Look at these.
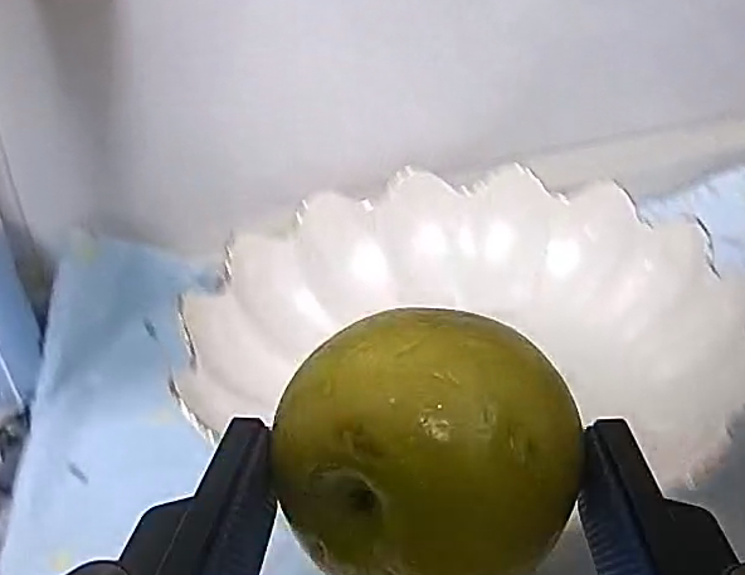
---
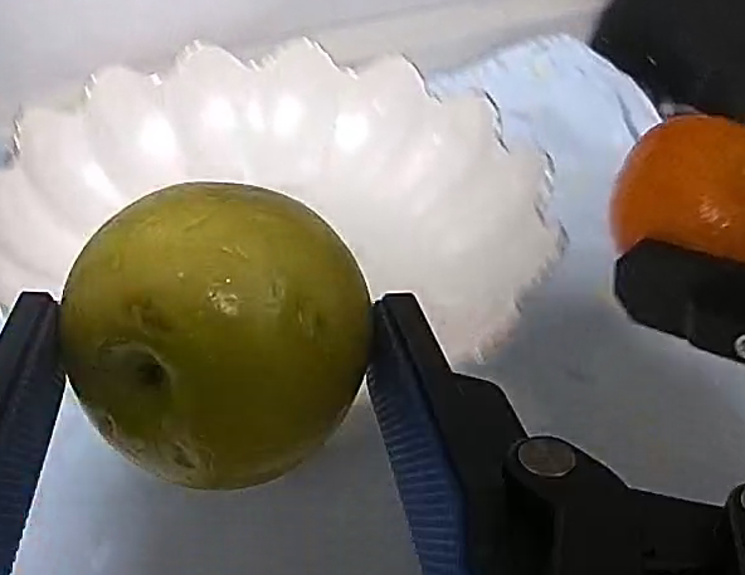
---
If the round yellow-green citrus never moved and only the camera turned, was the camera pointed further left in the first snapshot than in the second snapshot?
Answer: Yes
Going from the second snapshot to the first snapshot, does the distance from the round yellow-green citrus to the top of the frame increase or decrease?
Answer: Increase
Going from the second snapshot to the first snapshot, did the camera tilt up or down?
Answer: Up
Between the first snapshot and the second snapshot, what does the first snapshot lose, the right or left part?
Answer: Right
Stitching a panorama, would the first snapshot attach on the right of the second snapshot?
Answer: No
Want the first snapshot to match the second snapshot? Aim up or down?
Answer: Down
